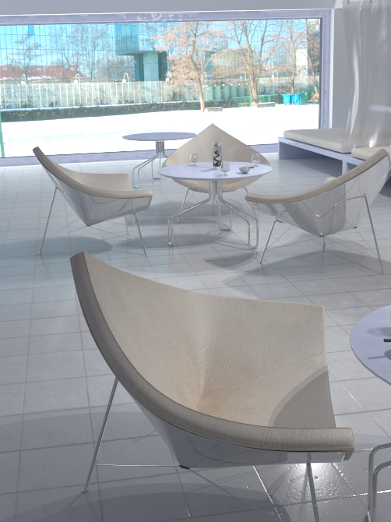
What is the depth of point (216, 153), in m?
4.949
